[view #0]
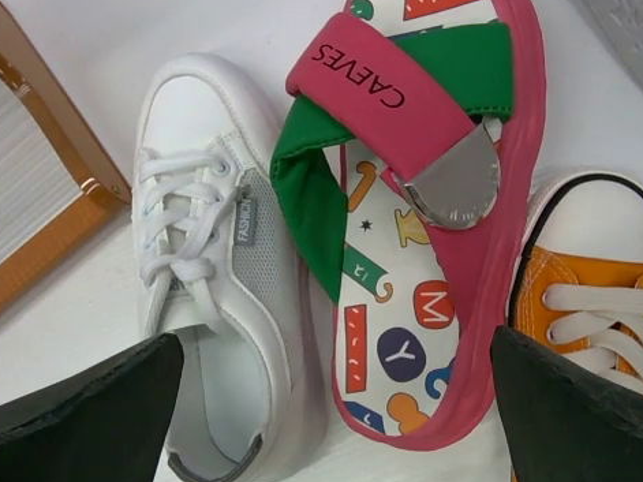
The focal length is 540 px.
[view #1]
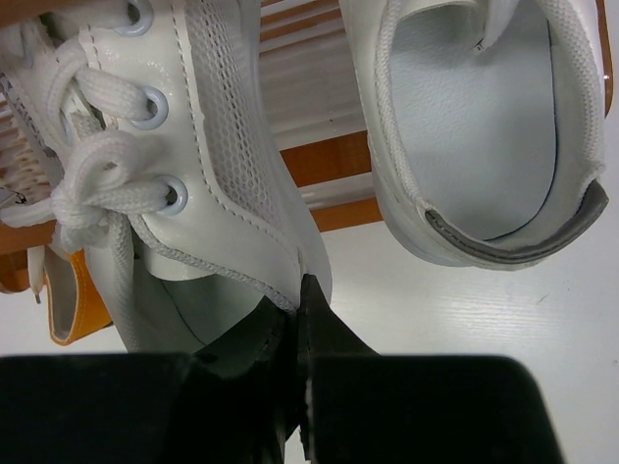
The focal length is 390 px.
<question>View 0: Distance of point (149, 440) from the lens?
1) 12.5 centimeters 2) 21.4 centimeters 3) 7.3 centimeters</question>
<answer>1</answer>
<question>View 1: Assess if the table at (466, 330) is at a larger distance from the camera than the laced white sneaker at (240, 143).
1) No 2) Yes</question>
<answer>2</answer>
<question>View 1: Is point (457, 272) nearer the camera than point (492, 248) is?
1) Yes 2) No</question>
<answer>2</answer>
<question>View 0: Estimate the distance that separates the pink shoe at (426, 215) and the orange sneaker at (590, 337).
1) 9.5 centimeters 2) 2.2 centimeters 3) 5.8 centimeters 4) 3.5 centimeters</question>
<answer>1</answer>
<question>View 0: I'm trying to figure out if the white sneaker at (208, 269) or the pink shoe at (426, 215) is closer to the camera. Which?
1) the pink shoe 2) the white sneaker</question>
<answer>1</answer>
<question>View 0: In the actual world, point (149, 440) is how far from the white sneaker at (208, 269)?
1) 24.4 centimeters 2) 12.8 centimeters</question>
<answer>2</answer>
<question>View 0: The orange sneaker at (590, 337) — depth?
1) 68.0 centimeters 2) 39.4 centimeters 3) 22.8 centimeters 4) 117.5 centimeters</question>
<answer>3</answer>
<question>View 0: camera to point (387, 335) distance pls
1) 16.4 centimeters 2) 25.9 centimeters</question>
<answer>2</answer>
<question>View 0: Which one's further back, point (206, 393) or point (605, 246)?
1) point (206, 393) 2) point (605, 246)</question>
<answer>1</answer>
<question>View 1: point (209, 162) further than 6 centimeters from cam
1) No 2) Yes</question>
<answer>2</answer>
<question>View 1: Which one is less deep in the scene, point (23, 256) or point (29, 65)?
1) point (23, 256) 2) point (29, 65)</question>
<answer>2</answer>
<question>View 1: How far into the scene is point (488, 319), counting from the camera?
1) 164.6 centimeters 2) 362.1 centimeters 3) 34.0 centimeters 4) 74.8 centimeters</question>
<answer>3</answer>
